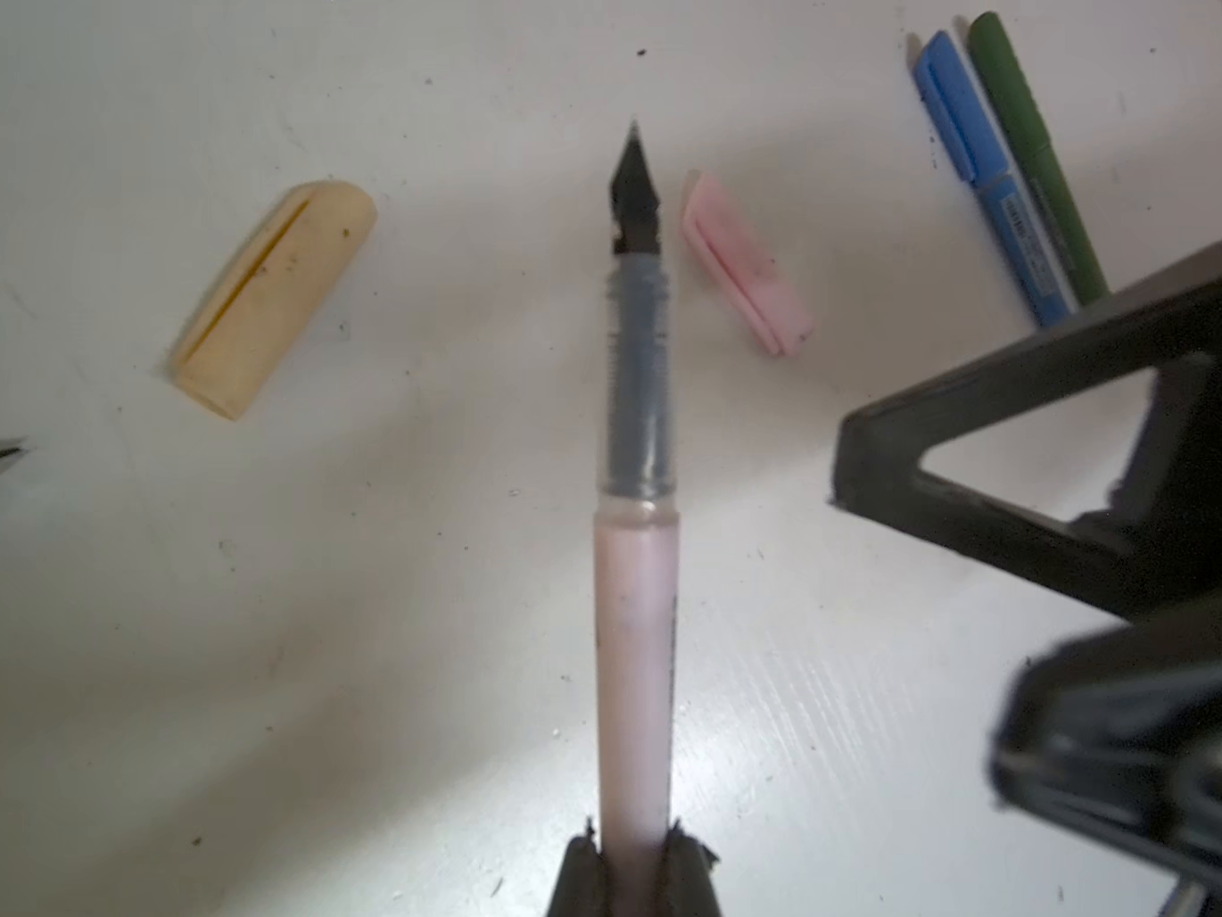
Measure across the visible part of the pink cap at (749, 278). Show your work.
Physical span ≈ 6.0 cm
Edges: (685, 186), (798, 349)
Span in the image = sqrt((798 - 685)^2 + (349 - 186)^2) = 198 px
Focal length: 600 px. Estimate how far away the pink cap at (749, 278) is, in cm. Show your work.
Distance = focal length * physical span / span in the image = 600 * 6.0 / 198 = 18.2 cm
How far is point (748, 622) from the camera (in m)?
0.18
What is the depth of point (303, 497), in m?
0.14
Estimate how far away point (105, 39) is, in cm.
13.0
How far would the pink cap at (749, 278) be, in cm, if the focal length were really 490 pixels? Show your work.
Distance = focal length * physical span / span in the image = 490 * 6.0 / 198 = 14.8 cm
